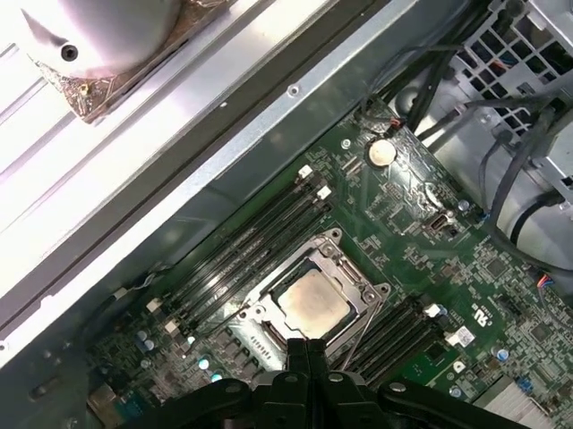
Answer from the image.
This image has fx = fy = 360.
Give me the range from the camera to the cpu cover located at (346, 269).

Somewhere near 10.4 inches.

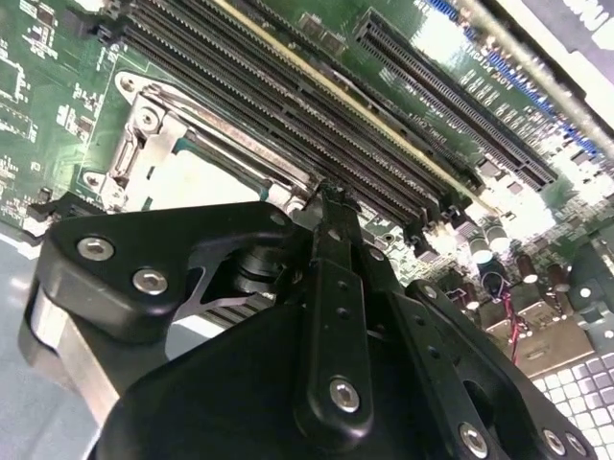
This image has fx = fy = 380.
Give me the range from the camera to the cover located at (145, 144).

Somewhere near 6.0 inches.

